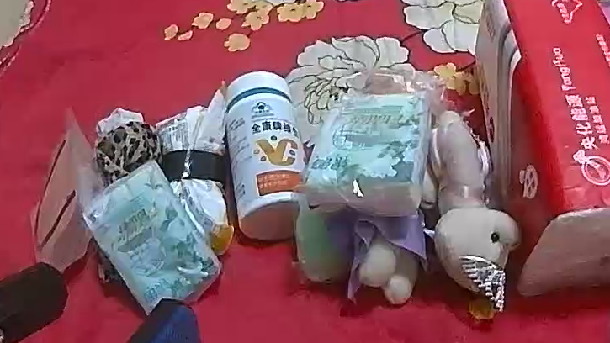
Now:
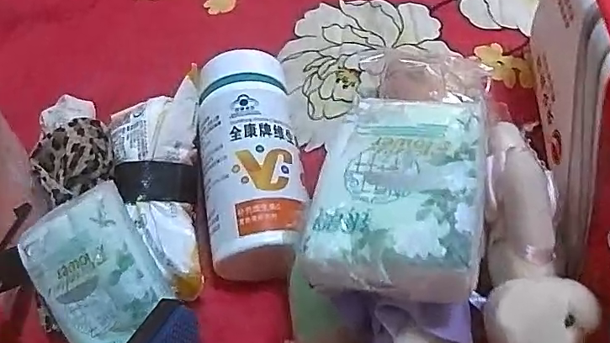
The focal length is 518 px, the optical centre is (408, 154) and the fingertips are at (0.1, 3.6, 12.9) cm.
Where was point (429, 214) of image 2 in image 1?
[387, 154]
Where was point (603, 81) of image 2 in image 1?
[511, 71]
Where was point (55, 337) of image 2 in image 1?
[112, 286]
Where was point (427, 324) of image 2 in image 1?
[391, 237]
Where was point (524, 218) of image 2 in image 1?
[459, 167]
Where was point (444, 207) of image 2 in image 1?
[397, 150]
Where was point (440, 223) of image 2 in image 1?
[393, 158]
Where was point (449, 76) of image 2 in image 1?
[410, 83]
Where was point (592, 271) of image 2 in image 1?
[512, 204]
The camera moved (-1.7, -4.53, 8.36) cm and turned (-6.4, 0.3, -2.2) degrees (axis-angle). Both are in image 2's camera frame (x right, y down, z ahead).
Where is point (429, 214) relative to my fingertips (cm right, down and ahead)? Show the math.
In image 1: (387, 154)
Lens distortion: small
With the camera's turn undone = (387, 154) rotated by (6.4, -0.3, 2.2) degrees = (385, 95)
Disparity in y = 95 - 214 = -119 px
Pixels from centre = 95 - 154 = -59 px
Depth = (focal length × move down - pixels from centre × move ahead) / disparity = (518 × (-4.53) - (-59) × 8.36) / (-119) = (-2346.54 - (-493.24)) / (-119) = -1853.3 / (-119) = 15.6 cm
Right of the camera = (x - centre x) × depth / focal length = (429 - 408) × 15.6 / 518 = 0.6 cm
Down from the camera = (y - centre y) × depth / focal length = (214 - 154) × 15.6 / 518 = 1.8 cm
Offset = (right, down, depth) - fingertips = (0.6, 1.8, 15.6) - (0.1, 3.6, 12.9) = (0.5, -1.8, 2.7) cm
Would the fingertips close on that exact spot? no
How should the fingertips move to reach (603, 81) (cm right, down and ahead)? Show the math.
In image 1: (511, 71)
Lens distortion: too large to triangulate
Depth by eye ≈ 18.6 cm
Right of the camera ≈ 7.4 cm
Down from the camera ≈ -2.8 cm
Offset = (right, down, depth) - fingertips = (7.4, -2.8, 18.6) - (0.1, 3.6, 12.9) = (7.3, -6.4, 5.7) cm
Would the fingertips close on that exact spot? no
